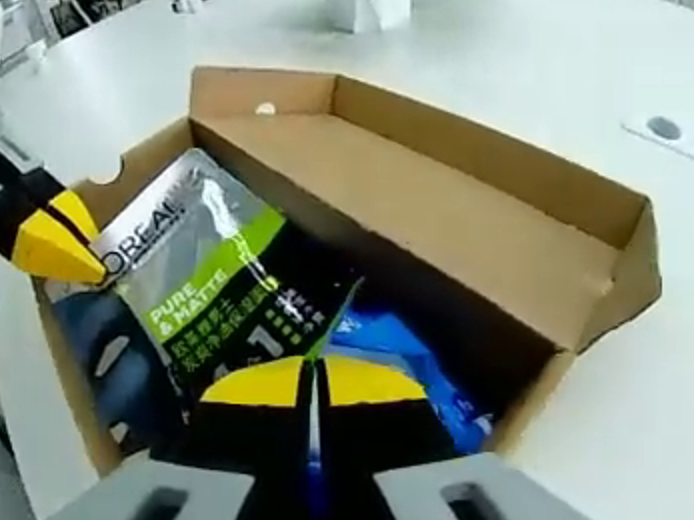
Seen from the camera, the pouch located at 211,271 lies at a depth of 19 cm.
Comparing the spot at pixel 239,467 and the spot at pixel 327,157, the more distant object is the spot at pixel 327,157.
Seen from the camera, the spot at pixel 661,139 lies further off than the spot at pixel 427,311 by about 14 cm.
